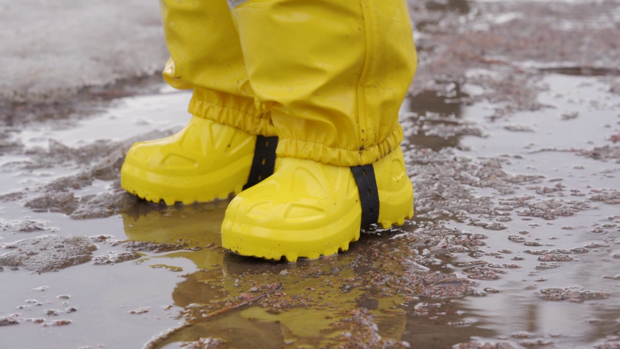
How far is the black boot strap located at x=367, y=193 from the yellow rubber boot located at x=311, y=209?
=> Around 2.2 in.
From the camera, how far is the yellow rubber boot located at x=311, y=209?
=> Estimated at 33.0 in.
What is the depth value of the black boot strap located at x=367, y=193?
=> That's 34.1 in.
